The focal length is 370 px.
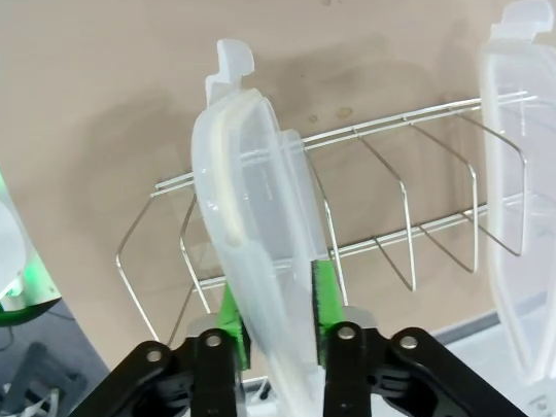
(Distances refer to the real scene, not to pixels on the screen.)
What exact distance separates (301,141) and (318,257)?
9.0 centimetres

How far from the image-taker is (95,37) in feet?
0.745

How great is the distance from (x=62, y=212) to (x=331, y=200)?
217 mm

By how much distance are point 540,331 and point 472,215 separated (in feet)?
0.465

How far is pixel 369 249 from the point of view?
0.293 m

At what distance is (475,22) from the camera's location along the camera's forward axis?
0.744ft

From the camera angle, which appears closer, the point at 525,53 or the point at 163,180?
the point at 525,53

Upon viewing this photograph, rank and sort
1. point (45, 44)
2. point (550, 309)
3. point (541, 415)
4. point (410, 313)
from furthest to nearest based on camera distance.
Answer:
point (541, 415), point (410, 313), point (45, 44), point (550, 309)

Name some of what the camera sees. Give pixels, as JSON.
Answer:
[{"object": "clear lid", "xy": [251, 234]}, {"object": "wire rack", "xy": [416, 234]}]

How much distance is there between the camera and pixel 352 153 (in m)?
0.263

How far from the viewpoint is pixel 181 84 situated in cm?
24.3

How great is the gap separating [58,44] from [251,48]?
5.78 inches

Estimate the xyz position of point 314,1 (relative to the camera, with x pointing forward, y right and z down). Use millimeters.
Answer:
(224, 23, -138)

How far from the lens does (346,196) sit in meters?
0.275

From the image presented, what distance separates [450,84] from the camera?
245 millimetres

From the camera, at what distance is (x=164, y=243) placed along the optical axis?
0.287m

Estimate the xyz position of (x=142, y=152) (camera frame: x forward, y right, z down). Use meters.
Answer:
(0.260, -0.099, -0.040)

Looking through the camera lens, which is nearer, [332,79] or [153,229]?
[332,79]
